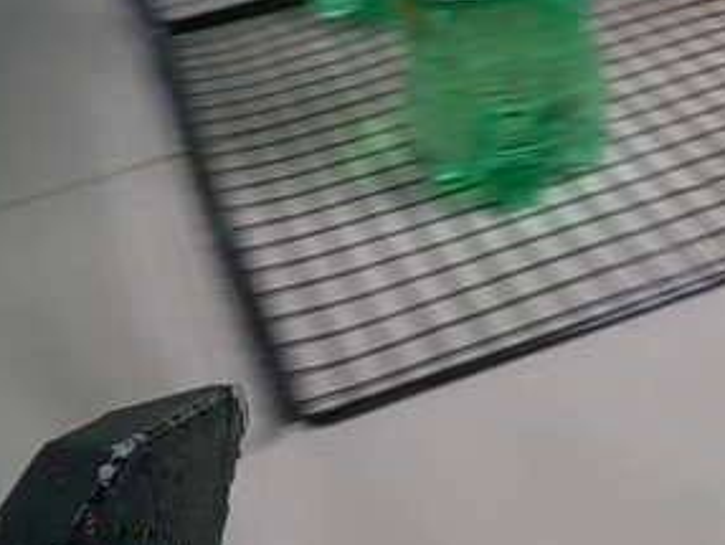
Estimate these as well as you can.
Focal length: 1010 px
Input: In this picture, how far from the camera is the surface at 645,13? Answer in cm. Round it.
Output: 38 cm.
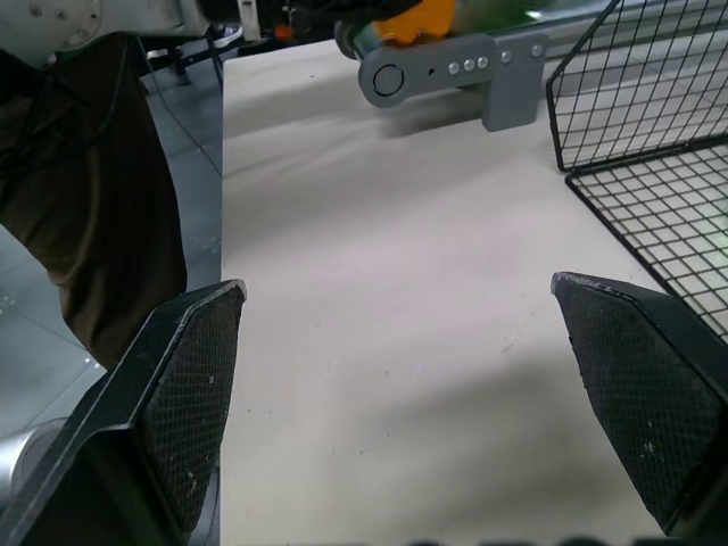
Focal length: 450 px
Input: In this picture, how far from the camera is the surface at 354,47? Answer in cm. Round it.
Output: 33 cm.
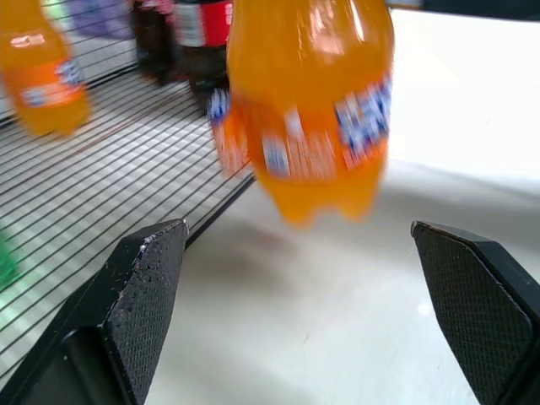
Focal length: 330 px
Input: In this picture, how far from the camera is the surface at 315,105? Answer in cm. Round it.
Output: 11 cm.
